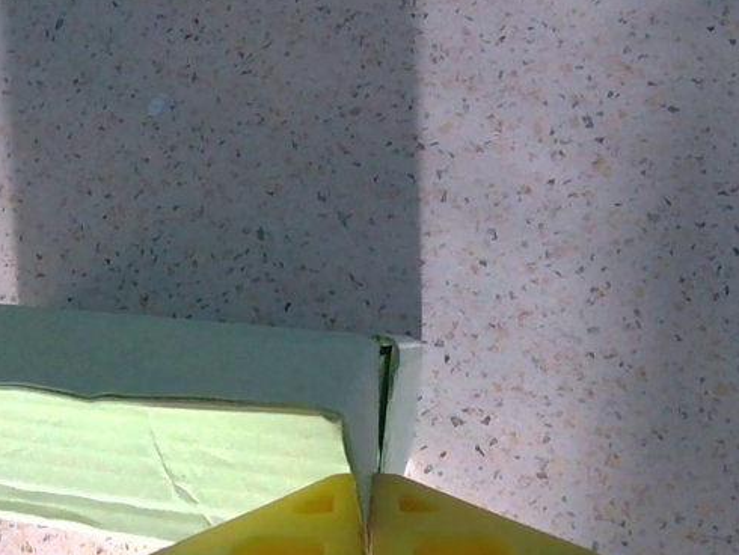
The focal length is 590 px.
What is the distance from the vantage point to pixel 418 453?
0.198 meters

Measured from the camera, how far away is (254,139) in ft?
0.749

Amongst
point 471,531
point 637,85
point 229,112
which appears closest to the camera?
point 471,531

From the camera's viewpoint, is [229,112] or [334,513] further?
[229,112]

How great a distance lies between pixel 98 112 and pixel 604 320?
8.34 inches

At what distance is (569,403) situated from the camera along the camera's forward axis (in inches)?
7.62

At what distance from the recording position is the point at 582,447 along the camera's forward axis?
0.190 metres

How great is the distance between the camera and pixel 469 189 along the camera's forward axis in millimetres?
211

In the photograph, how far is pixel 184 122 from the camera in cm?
23.4

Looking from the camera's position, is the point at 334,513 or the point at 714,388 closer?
the point at 334,513

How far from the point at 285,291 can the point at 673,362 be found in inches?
5.23

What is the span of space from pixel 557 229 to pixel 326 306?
8.5 centimetres

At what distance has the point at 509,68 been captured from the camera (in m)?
0.217

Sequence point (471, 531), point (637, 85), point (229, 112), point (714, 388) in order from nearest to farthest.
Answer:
point (471, 531) < point (714, 388) < point (637, 85) < point (229, 112)

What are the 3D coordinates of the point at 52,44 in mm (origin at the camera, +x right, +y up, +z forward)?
(-137, 101, 252)

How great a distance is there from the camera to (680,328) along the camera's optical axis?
0.192m

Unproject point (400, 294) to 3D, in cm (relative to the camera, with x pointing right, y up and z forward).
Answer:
(1.1, -0.6, 20.9)

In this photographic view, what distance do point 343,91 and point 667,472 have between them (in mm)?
173

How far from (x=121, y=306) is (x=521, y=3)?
0.189 metres

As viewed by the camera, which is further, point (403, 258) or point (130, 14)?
point (130, 14)

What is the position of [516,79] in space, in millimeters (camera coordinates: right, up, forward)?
(53, 72, 216)

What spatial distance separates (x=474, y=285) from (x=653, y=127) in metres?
0.082

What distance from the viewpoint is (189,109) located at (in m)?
0.235
